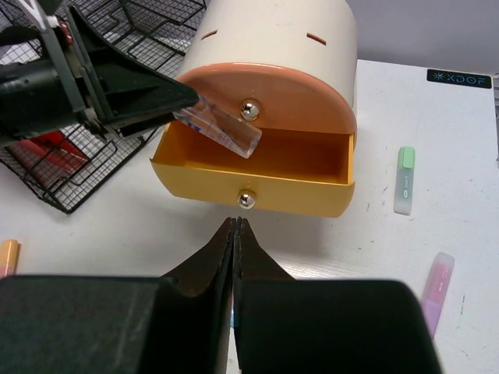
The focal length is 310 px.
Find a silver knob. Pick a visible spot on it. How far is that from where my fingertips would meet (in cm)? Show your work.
Where the fingertips would meet: pixel (236, 225), depth ≈ 14.9 cm
Silver knob: pixel (250, 111), depth ≈ 31.1 cm
Forward = object depth - fingertip depth = 31.1 - 14.9 = 16.2 cm
Right of the fingertips ≈ 0.7 cm
Down from the fingertips ≈ -9.8 cm
Distance = √(forward² + right² + down²) = √(16.2² + 0.7² + (-9.8)²) = 18.9 cm
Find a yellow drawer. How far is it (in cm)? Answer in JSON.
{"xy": [299, 171], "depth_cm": 39.7}
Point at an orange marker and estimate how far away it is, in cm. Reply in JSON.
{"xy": [9, 251], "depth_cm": 48.7}
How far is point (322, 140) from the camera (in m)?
0.42
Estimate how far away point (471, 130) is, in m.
0.51
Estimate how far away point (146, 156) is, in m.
0.57
